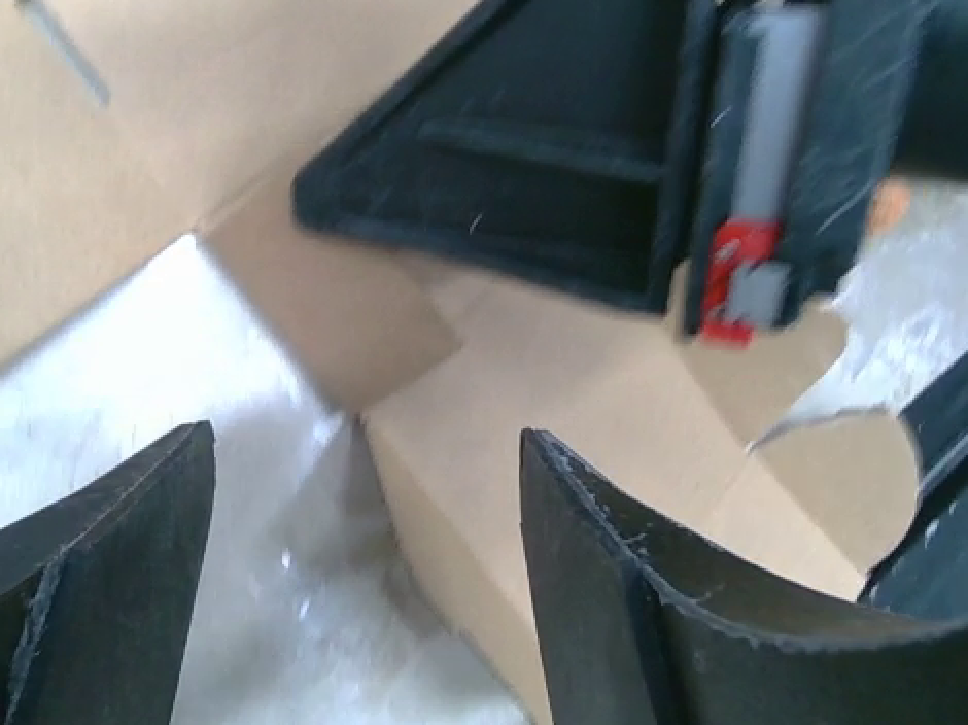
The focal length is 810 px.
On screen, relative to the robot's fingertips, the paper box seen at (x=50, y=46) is higher.
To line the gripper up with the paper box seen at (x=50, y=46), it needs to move 74 mm left.
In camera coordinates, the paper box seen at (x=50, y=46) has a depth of 184 mm.
